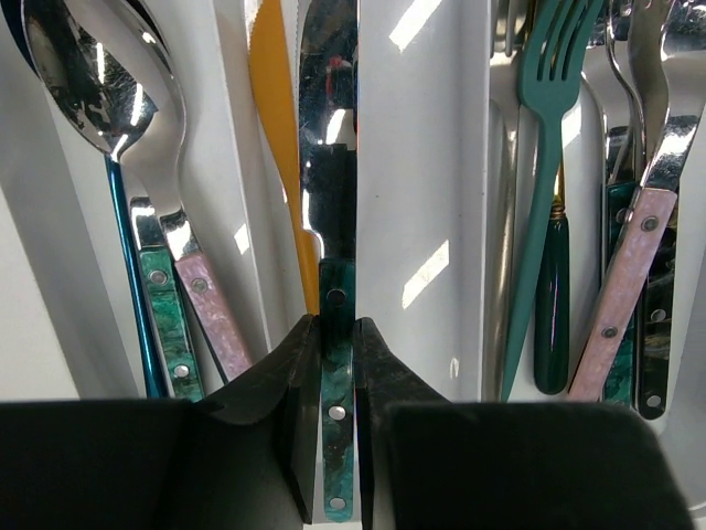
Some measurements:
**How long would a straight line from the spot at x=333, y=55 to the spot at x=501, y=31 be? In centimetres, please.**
7.0 cm

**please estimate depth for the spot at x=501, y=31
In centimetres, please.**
14.3 cm

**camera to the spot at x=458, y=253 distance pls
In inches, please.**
7.0 in

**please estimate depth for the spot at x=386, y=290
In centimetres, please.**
18.7 cm

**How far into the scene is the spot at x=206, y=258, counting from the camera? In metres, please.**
0.169 m

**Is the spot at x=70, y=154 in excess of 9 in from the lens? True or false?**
false

